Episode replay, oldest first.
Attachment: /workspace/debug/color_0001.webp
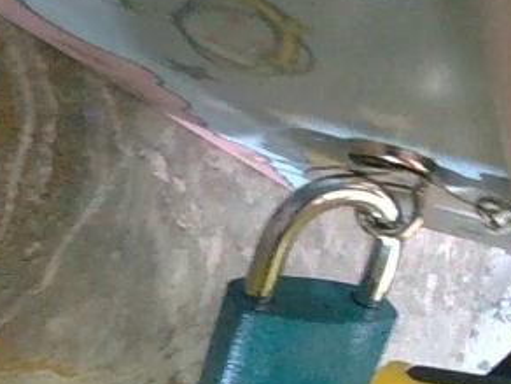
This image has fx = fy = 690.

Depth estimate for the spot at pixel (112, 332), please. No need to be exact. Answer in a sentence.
The spot at pixel (112, 332) appears at a camera distance of 12 centimeters.

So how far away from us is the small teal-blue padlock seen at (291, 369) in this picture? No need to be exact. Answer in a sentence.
In this image, the depth of the small teal-blue padlock seen at (291, 369) is roughly 9 centimeters.

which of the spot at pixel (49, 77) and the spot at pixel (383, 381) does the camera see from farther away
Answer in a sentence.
Looking at the spot at pixel (49, 77) and the spot at pixel (383, 381), the one further back is the spot at pixel (383, 381).

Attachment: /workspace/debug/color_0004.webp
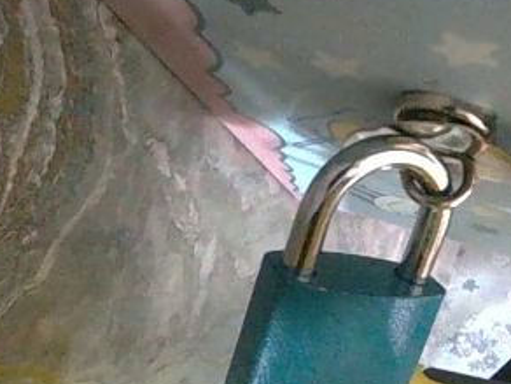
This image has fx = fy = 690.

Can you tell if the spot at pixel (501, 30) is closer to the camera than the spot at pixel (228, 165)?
Yes.

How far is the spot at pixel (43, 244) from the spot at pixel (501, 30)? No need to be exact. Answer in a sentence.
From the spot at pixel (43, 244) to the spot at pixel (501, 30) it is 6 centimeters.

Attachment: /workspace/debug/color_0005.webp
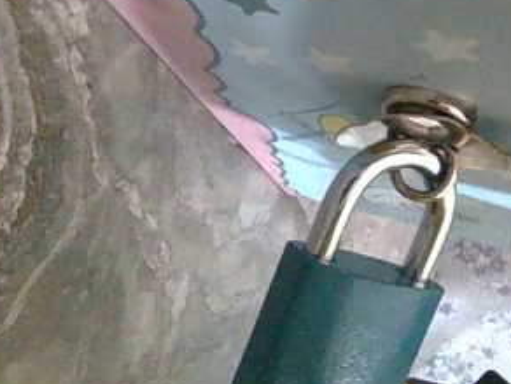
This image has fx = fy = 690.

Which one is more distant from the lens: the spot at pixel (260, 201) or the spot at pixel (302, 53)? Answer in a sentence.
As for the spot at pixel (260, 201) and the spot at pixel (302, 53), the farther away is the spot at pixel (260, 201).

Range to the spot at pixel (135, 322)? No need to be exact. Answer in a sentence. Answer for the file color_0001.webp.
The distance between the lens and the spot at pixel (135, 322) is 12 centimeters.

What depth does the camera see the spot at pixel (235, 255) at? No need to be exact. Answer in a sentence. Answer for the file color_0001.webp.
From where the picture was taken, the spot at pixel (235, 255) is about 15 centimeters away.

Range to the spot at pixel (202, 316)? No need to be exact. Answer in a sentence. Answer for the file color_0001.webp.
Looking through the camera, the spot at pixel (202, 316) is about 15 centimeters away.

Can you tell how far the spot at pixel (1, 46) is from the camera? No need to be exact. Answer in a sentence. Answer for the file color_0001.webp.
The camera is separated from the spot at pixel (1, 46) by 8 centimeters.

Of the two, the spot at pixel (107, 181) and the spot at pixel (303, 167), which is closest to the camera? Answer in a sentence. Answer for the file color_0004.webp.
Of the spot at pixel (107, 181) and the spot at pixel (303, 167), the lower depth value goes to the spot at pixel (107, 181).

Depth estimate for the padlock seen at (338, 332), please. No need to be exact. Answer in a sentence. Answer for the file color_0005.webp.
Seen from the camera, the padlock seen at (338, 332) lies at a depth of 9 centimeters.

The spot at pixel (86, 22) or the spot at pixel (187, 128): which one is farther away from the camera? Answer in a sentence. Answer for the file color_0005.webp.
Between the spot at pixel (86, 22) and the spot at pixel (187, 128), the one lying at greater depth is the spot at pixel (187, 128).

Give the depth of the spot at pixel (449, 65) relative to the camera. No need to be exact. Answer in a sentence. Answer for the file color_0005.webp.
The range from the camera to the spot at pixel (449, 65) is 7 centimeters.

